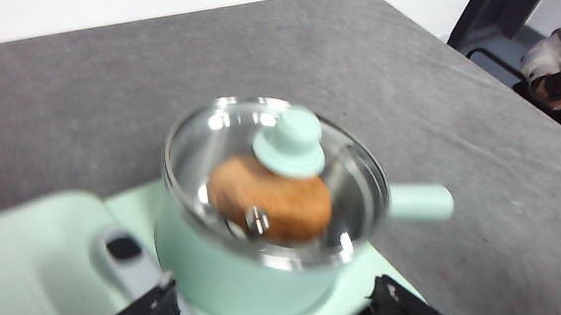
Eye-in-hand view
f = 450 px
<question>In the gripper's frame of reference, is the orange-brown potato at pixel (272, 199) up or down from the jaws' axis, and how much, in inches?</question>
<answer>1.8 down</answer>
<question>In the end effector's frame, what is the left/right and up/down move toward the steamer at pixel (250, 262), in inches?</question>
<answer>0.7 left; 2.6 down</answer>
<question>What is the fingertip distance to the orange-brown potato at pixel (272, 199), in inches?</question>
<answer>7.1</answer>
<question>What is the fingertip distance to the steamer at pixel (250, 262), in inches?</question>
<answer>5.7</answer>
